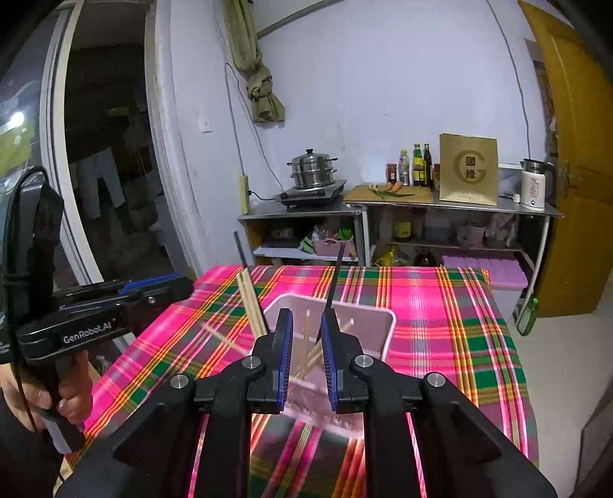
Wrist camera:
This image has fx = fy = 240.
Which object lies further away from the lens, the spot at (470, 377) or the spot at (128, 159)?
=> The spot at (128, 159).
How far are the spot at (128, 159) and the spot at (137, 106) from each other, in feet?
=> About 2.6 feet.
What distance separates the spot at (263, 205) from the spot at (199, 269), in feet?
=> About 1.9 feet.
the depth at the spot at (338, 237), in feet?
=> About 4.0 feet.
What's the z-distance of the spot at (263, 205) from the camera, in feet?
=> About 5.0 feet.
